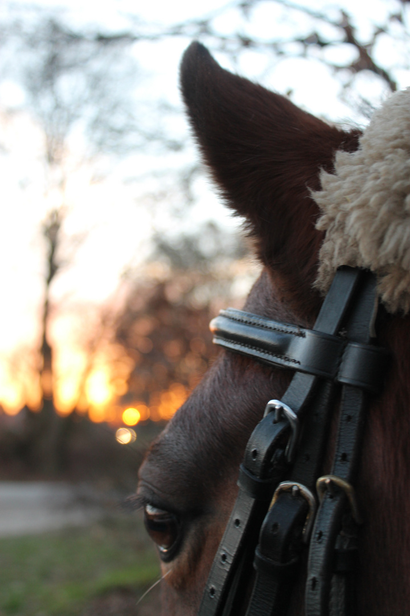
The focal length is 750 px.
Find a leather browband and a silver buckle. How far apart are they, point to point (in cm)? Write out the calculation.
Leather browband: at (300, 348), depth ≈ 44.4 cm
Silver buckle: at (292, 421), depth ≈ 43.3 cm
Offset in the image plane ≈ 4.2 cm
Depth offset = 44.4 − 43.3 = 1.1 cm
Total distance = √(offset in the image plane² + depth offset²) = √(4.2² + 1.1²) = 4.3 cm
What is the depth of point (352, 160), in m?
0.44
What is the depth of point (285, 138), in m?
0.47
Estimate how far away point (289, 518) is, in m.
0.43
